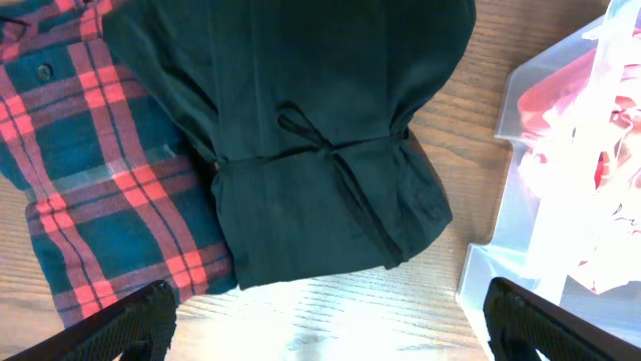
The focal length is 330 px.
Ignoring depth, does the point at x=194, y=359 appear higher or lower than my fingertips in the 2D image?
Lower.
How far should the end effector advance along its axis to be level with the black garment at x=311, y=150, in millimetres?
171 mm.
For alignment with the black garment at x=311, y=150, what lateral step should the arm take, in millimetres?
Left: 8 mm.
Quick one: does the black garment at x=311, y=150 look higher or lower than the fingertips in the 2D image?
Higher.
